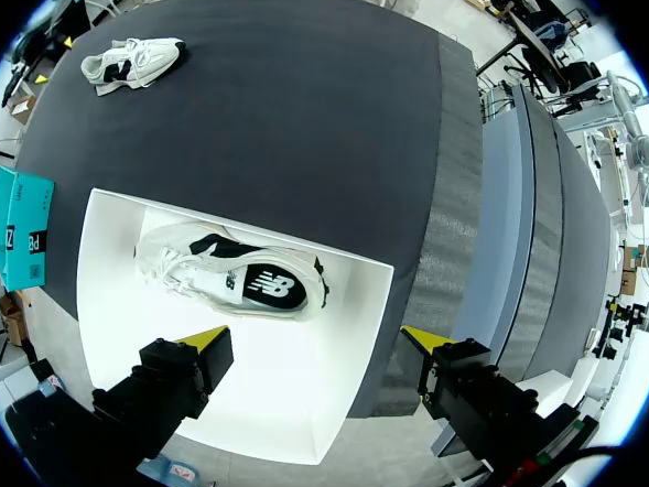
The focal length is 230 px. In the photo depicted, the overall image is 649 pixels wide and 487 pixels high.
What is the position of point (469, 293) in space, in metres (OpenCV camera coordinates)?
(0.461, 0.158, 0.621)

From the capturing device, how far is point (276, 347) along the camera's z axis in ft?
1.130

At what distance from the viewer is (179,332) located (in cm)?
32.3

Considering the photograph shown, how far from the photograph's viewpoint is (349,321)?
0.301m

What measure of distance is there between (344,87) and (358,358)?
1.408ft

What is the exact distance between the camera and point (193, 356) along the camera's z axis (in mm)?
62

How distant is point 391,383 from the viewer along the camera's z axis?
37.9cm

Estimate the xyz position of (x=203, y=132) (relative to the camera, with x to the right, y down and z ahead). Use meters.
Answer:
(-0.205, -0.189, 0.325)

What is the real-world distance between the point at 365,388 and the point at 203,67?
700mm

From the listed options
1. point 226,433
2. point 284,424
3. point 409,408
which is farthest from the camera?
point 409,408

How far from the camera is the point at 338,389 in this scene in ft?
0.860

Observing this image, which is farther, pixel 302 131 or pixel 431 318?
pixel 431 318

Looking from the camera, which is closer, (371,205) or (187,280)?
(187,280)

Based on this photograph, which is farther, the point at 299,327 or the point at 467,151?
the point at 467,151

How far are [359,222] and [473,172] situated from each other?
11.02 inches

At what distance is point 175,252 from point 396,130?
0.400 meters

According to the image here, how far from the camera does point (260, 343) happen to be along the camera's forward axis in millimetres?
341

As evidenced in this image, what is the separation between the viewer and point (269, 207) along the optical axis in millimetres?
343

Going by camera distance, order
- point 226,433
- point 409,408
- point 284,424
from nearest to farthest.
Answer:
1. point 226,433
2. point 284,424
3. point 409,408

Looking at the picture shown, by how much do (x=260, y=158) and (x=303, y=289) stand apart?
21.1cm

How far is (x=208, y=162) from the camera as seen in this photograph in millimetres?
328

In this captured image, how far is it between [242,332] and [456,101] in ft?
2.069

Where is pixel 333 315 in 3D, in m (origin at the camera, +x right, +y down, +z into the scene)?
(0.014, 0.114, 0.356)
